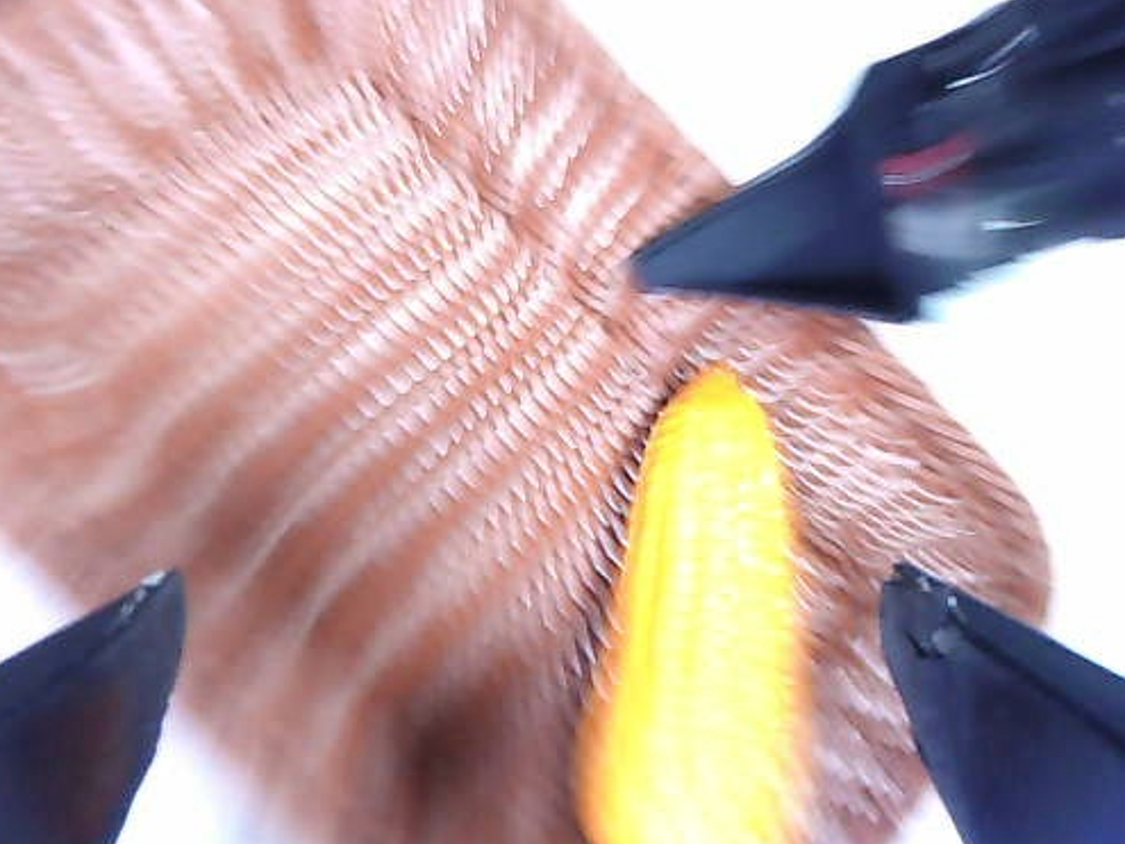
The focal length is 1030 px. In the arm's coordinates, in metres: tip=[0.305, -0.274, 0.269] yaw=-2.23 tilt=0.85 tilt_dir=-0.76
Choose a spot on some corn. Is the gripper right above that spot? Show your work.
Corn: at (694, 717)
Spot straight below the gripper: (470, 811)
Gap right in the image ≈ 0.051 m
Gap up in the image ≈ 0.016 m
Image right, in the arm's axes = (cos(yaw), sin(yaw)) = (cos(-2.23), sin(-2.23)) = (-0.612, -0.790)
Image up, in the arm's axes = (-sin(yaw), cos(yaw)) = (0.790, -0.612)
Move = gap right * image right + gap up * image up = 0.051 * (-0.612, -0.790) + 0.016 * (0.790, -0.612) = (-0.019, -0.050) m
New position = tip + move = (0.305, -0.274) + (-0.019, -0.050) = (0.286, -0.324) m
Length of the move = sqrt((-0.019)^2 + (-0.050)^2) = 0.053 m
Lined up (within 0.02 m)? 0.053 >= 0.02, so no
